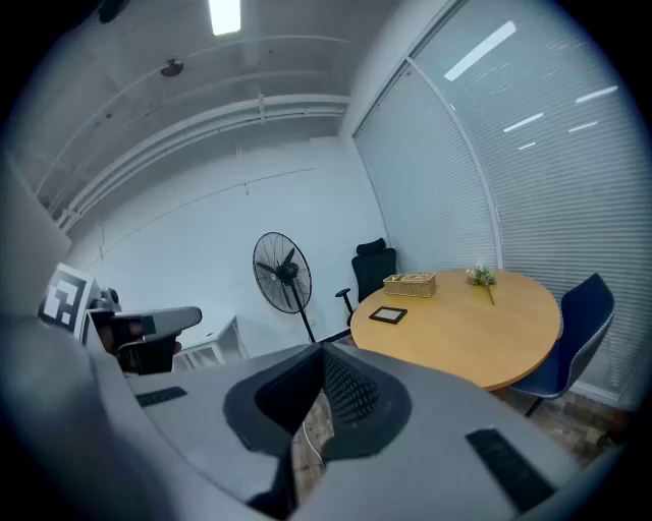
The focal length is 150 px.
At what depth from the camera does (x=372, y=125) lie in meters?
1.18

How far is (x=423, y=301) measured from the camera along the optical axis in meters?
0.69

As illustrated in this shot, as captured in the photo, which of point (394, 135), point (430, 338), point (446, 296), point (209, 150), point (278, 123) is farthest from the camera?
point (278, 123)

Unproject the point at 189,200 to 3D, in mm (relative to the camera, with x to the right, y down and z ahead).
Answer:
(-1529, -703, 1301)

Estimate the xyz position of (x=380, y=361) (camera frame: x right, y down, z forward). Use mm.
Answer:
(29, 55, 75)

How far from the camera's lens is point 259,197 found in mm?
1503

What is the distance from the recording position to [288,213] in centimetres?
158.5

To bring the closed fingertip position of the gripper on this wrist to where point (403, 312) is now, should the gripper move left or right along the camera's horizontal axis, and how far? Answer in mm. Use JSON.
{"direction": "right", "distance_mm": 346}

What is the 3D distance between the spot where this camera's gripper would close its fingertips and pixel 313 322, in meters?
1.69

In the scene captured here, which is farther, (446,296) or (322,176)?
(322,176)

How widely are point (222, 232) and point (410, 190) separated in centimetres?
183.9

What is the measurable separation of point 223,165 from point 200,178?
12.19 inches

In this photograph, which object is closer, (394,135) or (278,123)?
(394,135)

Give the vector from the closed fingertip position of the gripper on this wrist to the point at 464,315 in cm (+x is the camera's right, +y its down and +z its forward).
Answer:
(52.6, 14.5, 35.1)

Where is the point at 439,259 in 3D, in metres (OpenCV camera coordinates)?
(0.905, -0.034, 1.089)

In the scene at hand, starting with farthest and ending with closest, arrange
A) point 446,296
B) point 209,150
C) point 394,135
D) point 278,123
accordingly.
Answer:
point 278,123 > point 209,150 > point 394,135 > point 446,296

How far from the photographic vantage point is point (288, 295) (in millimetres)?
1379

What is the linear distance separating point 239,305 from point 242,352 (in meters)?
0.53

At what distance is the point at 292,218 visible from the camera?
1.60 meters

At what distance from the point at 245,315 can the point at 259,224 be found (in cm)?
98.3

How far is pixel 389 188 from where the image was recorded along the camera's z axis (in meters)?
1.35

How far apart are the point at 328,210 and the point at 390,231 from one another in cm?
72.3

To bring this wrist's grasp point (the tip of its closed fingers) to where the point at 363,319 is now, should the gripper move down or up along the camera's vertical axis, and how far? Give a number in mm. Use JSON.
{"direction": "down", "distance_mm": 221}

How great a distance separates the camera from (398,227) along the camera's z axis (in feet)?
4.66

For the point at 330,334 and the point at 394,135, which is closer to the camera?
the point at 394,135

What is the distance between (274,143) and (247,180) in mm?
588

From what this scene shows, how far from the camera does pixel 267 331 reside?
1.54 m
